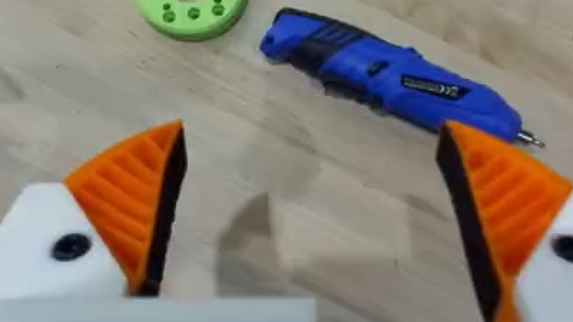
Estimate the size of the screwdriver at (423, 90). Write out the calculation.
Real size: about 20.4 cm
Endpoints: (268, 30), (524, 130)
Apparent size = sqrt((524 - 268)^2 + (130 - 30)^2) = 275 px
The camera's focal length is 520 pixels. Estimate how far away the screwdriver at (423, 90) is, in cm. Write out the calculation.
Depth = focal length * real size / apparent size = 520 * 20.4 / 275 = 38.6 cm
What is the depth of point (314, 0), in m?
0.443
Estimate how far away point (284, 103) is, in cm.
41.8
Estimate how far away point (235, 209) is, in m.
0.395
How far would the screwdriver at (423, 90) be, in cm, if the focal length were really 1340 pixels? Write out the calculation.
Depth = focal length * real size / apparent size = 1340 * 20.4 / 275 = 99.4 cm
